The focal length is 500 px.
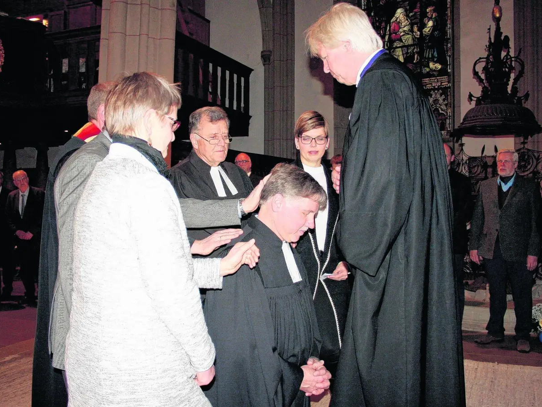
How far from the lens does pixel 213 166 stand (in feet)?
10.2

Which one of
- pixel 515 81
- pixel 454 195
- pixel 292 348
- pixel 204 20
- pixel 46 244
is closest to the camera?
pixel 292 348

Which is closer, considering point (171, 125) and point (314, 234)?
point (171, 125)

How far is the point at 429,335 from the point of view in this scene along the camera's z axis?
171 centimetres

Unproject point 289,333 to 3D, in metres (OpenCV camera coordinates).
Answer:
(0.08, 0.53, 2.04)

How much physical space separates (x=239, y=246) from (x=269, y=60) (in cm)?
1171

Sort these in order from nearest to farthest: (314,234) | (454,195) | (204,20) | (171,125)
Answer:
(171,125) < (314,234) < (454,195) < (204,20)

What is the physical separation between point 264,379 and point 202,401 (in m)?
0.38

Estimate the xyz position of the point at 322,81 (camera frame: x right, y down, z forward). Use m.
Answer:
(1.25, -2.98, 12.23)

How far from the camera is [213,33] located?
563 inches

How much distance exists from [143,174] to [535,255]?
479cm

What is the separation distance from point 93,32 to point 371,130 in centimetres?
879

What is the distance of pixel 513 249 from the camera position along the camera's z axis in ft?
16.8

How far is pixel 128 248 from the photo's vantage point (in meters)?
1.39

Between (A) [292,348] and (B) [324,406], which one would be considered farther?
(B) [324,406]

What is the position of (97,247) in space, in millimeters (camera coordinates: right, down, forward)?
(-483, 123, 1396)

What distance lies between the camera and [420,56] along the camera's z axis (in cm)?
1226

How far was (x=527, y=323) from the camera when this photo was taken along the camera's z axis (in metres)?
5.03

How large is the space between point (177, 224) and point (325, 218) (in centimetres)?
176

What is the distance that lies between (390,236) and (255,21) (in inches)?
507

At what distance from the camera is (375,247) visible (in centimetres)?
168

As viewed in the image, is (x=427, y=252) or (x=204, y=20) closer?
(x=427, y=252)

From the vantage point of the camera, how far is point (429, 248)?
174 centimetres
